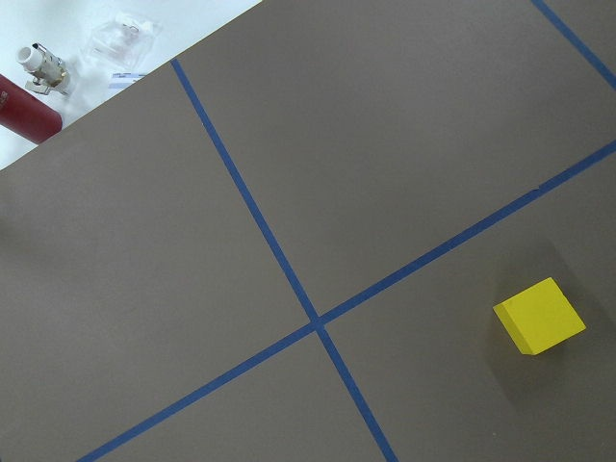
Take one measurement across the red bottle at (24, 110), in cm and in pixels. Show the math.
Real size ≈ 6.2 cm
Edges: (11, 130), (34, 96)
Size in pixels = √((34 − 11)² + (130 − 96)²) = 41 px
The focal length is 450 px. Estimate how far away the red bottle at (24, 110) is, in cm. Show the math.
Depth = focal length × real size / size in pixels = 450 × 6.2 / 41 = 68.0 cm
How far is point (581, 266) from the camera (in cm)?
43.8
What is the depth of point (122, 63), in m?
0.738
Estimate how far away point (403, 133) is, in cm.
50.8
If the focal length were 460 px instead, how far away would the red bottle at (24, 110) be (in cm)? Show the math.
Depth = focal length × real size / size in pixels = 460 × 6.2 / 41 = 69.6 cm
